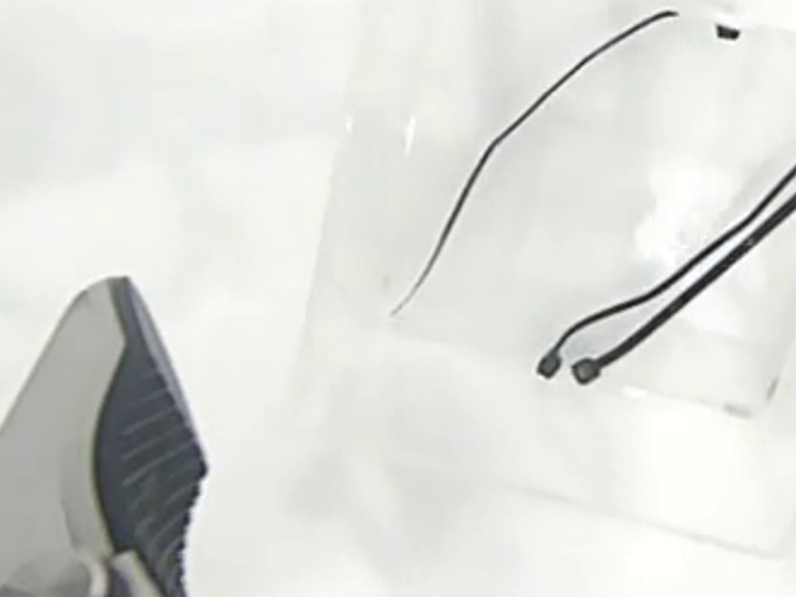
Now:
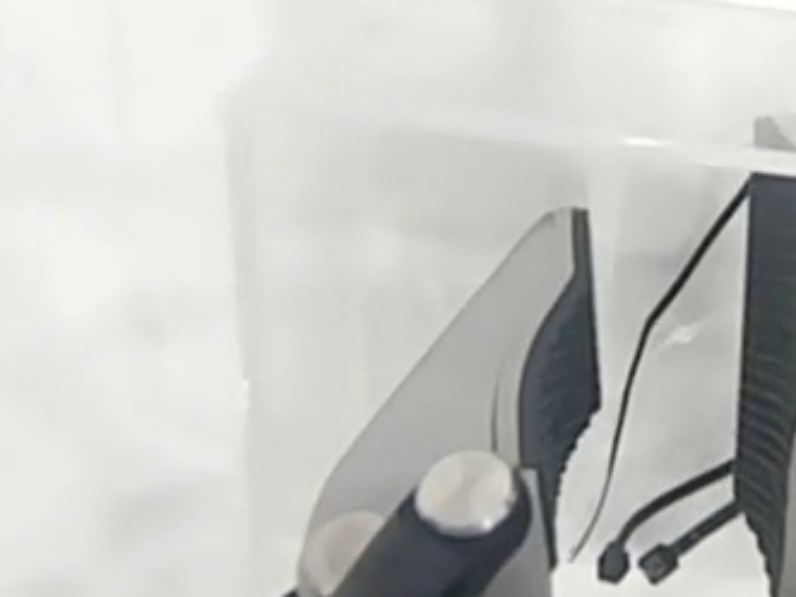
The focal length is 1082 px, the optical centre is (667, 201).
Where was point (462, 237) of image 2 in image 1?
[484, 100]
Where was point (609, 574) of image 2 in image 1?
[546, 371]
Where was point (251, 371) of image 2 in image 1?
[320, 179]
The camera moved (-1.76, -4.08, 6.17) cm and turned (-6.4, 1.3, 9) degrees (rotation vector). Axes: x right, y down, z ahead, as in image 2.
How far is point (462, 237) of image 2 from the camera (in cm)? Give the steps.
In image 1: (484, 100)
Lens distortion: small
Without the rotation = (484, 100) rotated by (6.4, -1.3, -9) degrees = (432, 9)
Disparity in y = 9 − 237 = -228 px
Pixels from centre = 9 − 201 = -192 px
Depth = (focal length × move down − pixels from centre × move ahead) / disparity = (1082 × (-4.08) − (-192) × 6.17) / (-228) = (-4414.56 − (-1184.64)) / (-228) = -3229.92 / (-228) = 14.2 cm
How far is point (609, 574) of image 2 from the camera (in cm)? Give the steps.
In image 1: (546, 371)
Lens distortion: small
Without the rotation = (546, 371) rotated by (6.4, -1.3, -9) degrees = (541, 268)
Disparity in y = 268 − 574 = -306 px
Pixels from centre = 268 − 201 = 67 px
Depth = (focal length × move down − pixels from centre × move ahead) / disparity = (1082 × (-4.08) − 67 × 6.17) / (-306) = (-4414.56 − 413.39) / (-306) = -4827.95 / (-306) = 15.8 cm
